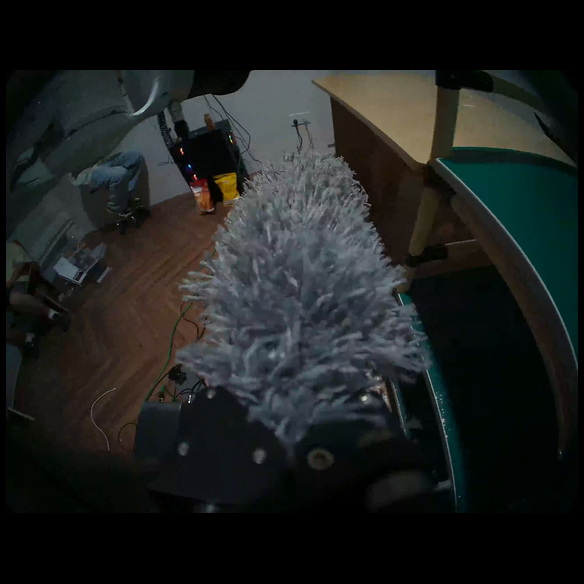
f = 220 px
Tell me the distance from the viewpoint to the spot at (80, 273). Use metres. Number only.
1.78
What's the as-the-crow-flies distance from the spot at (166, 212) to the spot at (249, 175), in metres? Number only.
0.91
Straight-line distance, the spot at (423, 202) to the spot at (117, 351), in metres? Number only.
1.60
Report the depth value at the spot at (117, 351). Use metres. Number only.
1.18
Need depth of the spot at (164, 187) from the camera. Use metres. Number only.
2.20
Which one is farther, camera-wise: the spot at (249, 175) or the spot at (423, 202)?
spot at (249, 175)
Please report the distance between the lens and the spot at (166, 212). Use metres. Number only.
2.08
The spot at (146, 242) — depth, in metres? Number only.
1.83
